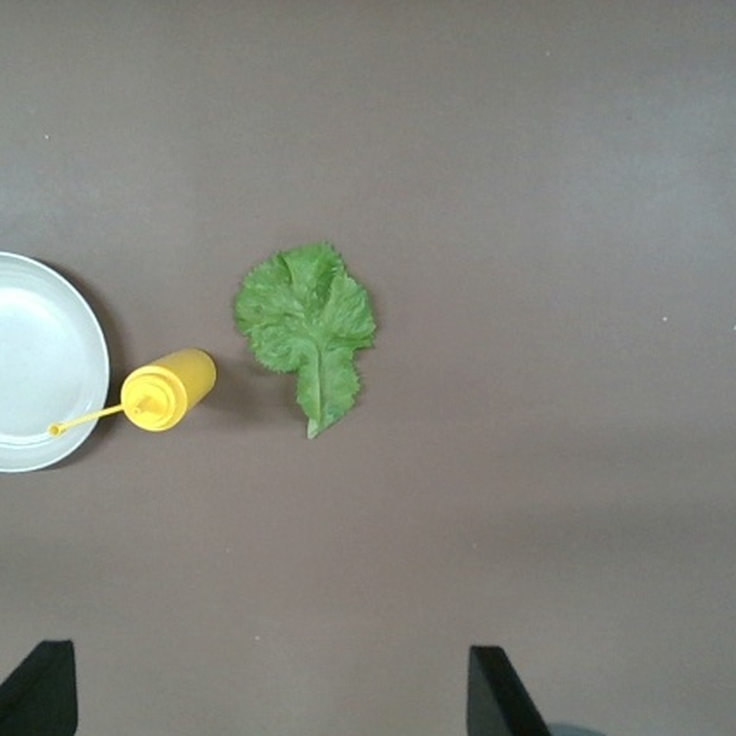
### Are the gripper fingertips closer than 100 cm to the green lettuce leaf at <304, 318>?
yes

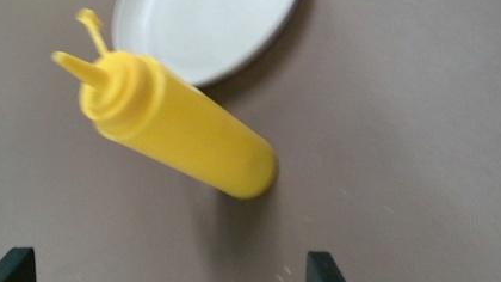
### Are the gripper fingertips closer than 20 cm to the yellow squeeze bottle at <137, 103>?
yes

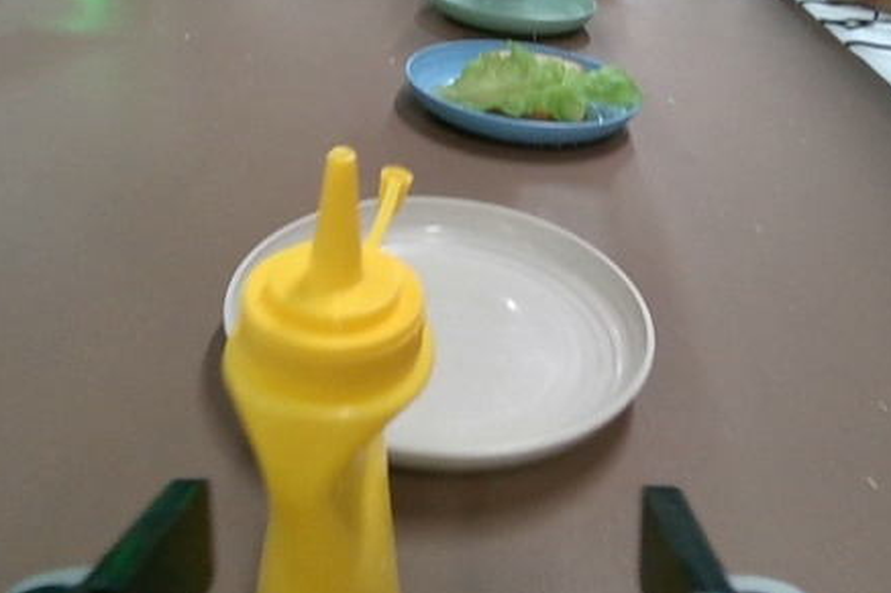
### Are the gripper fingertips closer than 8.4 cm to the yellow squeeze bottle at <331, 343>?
yes

